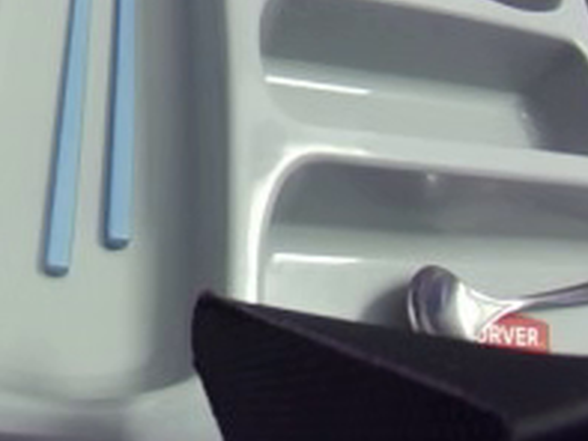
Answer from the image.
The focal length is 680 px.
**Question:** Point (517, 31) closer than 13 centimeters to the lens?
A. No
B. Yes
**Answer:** A. No

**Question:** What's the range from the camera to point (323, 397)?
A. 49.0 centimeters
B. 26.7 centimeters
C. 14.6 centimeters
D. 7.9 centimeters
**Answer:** D. 7.9 centimeters

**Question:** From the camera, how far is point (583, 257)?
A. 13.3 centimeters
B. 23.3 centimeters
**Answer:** B. 23.3 centimeters

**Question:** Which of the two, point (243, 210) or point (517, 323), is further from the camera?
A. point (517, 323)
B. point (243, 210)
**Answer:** A. point (517, 323)

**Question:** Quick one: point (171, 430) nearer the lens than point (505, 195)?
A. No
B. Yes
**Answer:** B. Yes

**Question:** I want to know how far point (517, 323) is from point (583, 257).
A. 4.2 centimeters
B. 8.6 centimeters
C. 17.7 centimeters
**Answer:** A. 4.2 centimeters

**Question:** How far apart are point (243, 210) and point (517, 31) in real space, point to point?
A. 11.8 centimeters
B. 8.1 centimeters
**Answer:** A. 11.8 centimeters

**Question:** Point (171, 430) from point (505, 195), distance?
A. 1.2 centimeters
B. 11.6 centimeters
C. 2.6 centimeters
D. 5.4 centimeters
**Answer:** B. 11.6 centimeters

